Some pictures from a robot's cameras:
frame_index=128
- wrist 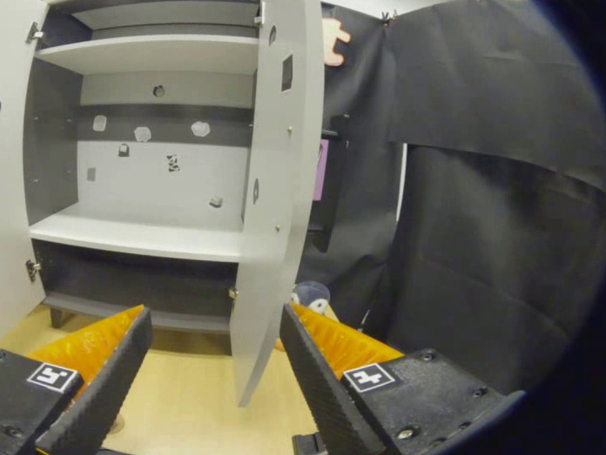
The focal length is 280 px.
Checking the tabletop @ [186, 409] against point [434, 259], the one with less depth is the tabletop @ [186, 409].
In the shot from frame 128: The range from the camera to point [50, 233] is 0.36 m.
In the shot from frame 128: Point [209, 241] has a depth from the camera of 0.54 m.
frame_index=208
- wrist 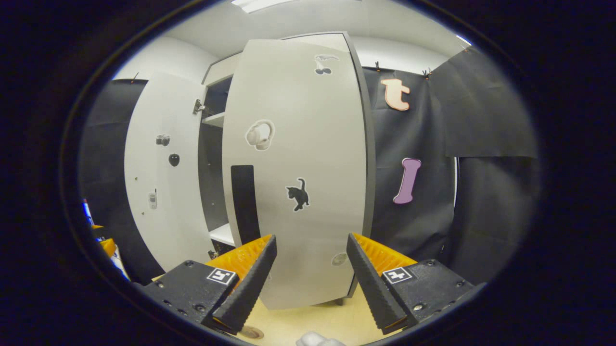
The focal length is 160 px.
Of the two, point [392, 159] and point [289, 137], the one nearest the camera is point [289, 137].
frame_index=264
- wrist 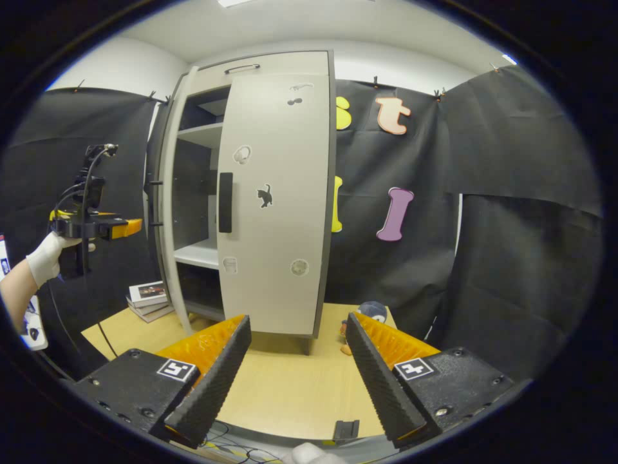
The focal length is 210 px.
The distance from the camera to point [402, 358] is 0.08 m.
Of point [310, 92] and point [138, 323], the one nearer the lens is point [310, 92].
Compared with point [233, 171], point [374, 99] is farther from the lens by 0.42 m.
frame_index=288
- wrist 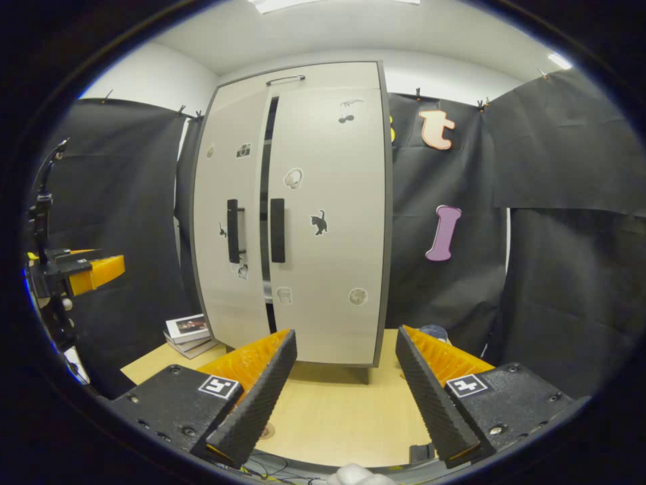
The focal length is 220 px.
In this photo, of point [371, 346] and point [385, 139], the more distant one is point [371, 346].
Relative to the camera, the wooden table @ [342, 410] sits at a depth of 0.42 m.
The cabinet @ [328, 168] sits 0.41 m from the camera.
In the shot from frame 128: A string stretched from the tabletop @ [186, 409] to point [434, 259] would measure 0.94 m.
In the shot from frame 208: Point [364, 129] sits 0.27 m from the camera.
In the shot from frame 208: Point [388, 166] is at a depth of 0.76 m.
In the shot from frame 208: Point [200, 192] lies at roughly 0.41 m from the camera.
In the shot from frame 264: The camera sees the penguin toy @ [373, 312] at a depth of 0.55 m.
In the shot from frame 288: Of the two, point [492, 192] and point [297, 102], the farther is point [492, 192].
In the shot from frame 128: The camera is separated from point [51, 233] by 0.37 m.
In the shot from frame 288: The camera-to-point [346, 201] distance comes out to 0.42 m.
